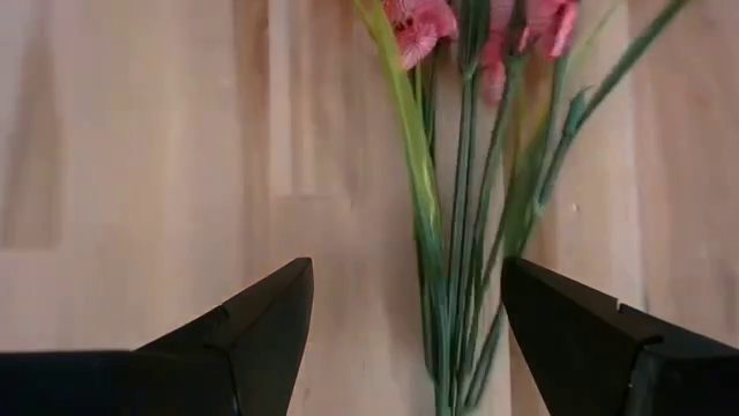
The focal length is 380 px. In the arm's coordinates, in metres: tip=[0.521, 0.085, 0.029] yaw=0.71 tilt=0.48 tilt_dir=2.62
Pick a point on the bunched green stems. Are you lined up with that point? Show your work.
Bunched green stems: pixel (463, 231)
Spot straight below the gripper: (418, 266)
Error right in the image ≈ 0.016 m
Error up in the image ≈ 0.013 m
Image right, in the arm's axes = (cos(yaw), sin(yaw)) = (cos(0.71), sin(0.71)) = (0.758, 0.652)
Image up, in the arm's axes = (-sin(yaw), cos(yaw)) = (-0.652, 0.758)
Move = error right × image right + error up × image up = 0.016 × (0.758, 0.652) + 0.013 × (-0.652, 0.758) = (0.004, 0.020) m
Target = tip + move = (0.521, 0.085) + (0.004, 0.020) = (0.525, 0.105) m
Length of the move = √(0.004² + 0.020²) = 0.02040 m
Lined up (within 0.02 m)? 0.02040 ≥ 0.02, so no
